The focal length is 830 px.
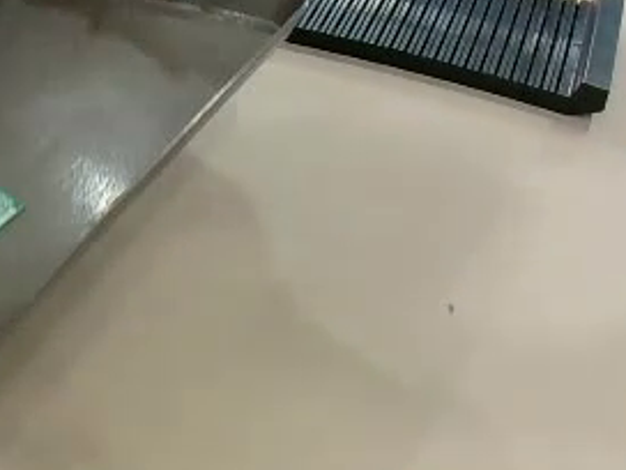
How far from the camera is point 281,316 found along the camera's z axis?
0.664 m

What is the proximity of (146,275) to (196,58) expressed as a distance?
0.192 meters

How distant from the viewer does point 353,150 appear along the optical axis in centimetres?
77.5

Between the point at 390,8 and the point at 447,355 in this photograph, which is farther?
the point at 390,8

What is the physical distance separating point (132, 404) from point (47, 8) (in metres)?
0.345

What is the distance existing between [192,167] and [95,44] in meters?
0.168

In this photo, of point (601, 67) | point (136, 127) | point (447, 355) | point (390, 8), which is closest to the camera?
point (136, 127)

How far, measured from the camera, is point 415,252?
0.704 m

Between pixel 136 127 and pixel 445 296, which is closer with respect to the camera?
pixel 136 127

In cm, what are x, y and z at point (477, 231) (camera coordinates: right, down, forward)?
(14.4, -0.5, 71.9)

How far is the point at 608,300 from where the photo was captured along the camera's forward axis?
0.676 meters

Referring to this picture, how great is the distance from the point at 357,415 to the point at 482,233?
20.6cm

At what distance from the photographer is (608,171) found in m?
0.763

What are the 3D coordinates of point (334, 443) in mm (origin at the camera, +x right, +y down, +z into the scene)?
(18, 152, 597)

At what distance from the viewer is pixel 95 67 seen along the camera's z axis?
617 millimetres

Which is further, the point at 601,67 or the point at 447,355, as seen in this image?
the point at 601,67

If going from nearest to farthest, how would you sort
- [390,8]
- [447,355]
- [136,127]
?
[136,127], [447,355], [390,8]

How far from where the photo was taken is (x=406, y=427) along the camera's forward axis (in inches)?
23.83

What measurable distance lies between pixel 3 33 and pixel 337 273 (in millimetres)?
346

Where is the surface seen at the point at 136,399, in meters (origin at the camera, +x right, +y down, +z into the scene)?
(-0.134, 0.125, 0.617)

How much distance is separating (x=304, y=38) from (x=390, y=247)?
282mm

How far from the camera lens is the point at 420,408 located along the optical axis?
61.4 centimetres

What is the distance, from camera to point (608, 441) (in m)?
0.599
